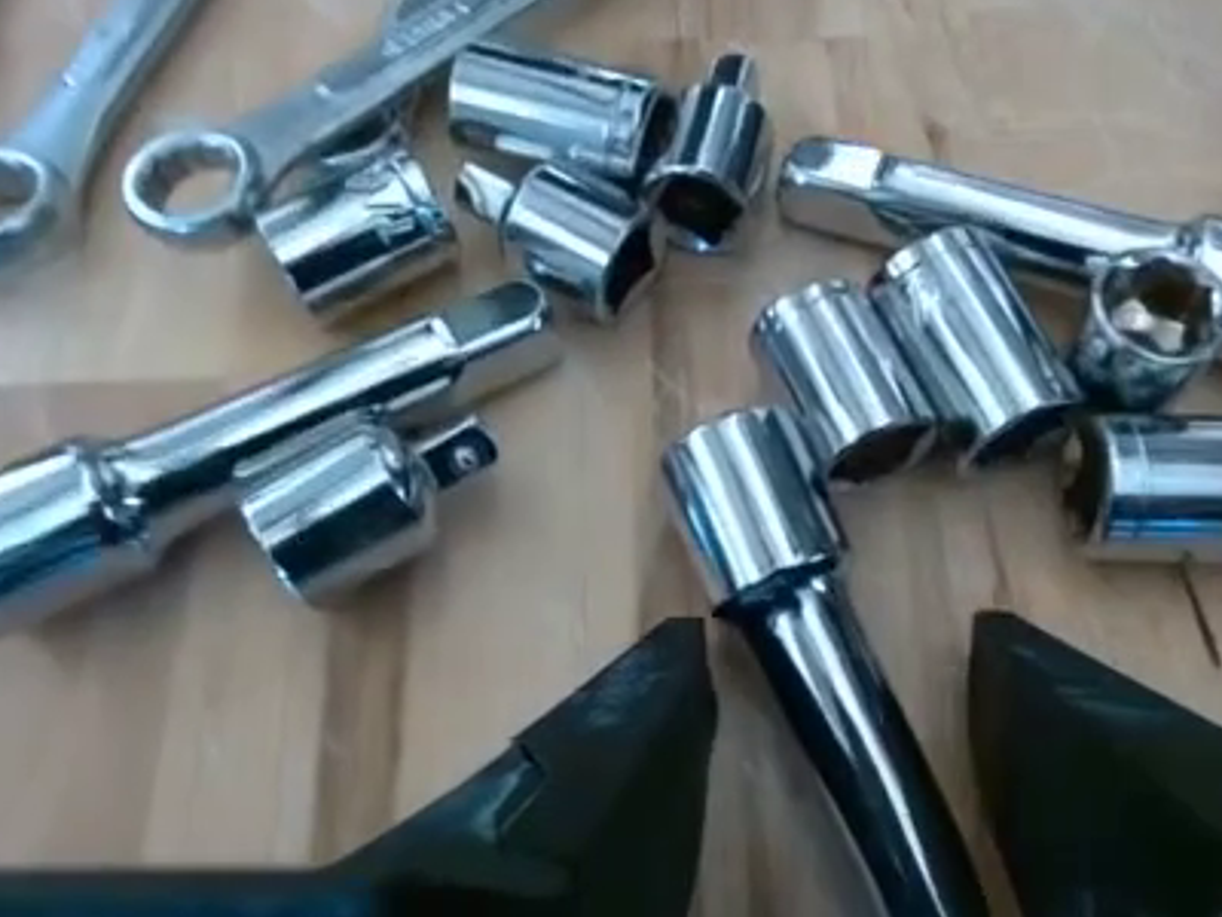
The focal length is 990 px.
- the chrome socket seen at column 985, row 356 breadth: 0.014 meters
- the chrome socket seen at column 985, row 356 long side: 0.027 meters
- the chrome socket seen at column 985, row 356 camera depth: 0.106 meters
